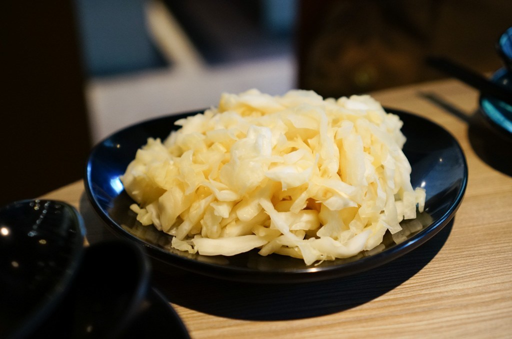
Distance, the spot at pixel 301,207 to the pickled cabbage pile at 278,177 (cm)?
2.1 cm
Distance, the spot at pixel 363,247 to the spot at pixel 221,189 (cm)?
8.2 cm
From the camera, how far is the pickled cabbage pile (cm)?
37.7 cm
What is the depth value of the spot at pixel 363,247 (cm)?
36.5 cm
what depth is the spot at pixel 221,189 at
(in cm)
38.9 cm
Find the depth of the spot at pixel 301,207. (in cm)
38.3 cm
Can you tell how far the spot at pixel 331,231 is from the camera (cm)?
37.9 cm
